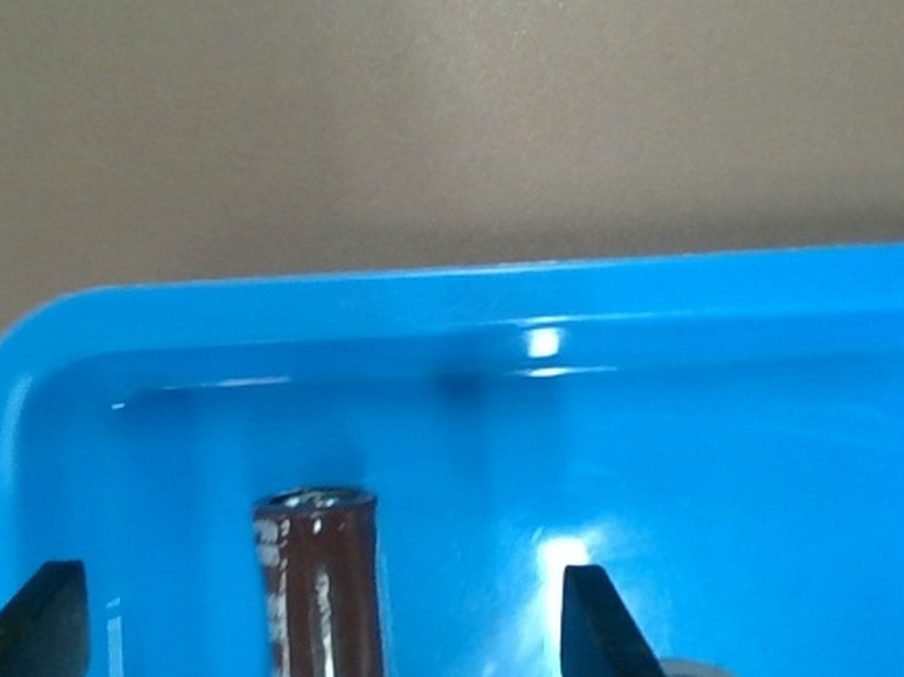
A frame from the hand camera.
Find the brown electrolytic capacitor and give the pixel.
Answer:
(321, 634)
